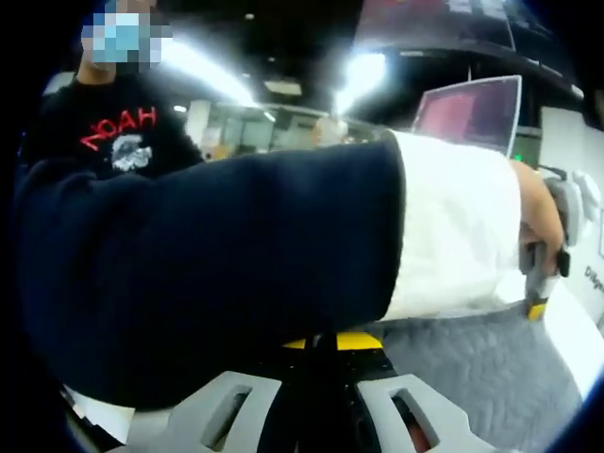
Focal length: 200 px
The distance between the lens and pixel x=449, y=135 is 0.308 meters.
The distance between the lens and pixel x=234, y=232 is 0.068 meters.
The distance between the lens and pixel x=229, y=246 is 0.068 meters.
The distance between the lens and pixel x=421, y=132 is 0.415 meters.
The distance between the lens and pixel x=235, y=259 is 0.068 meters.
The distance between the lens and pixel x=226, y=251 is 0.068 meters.
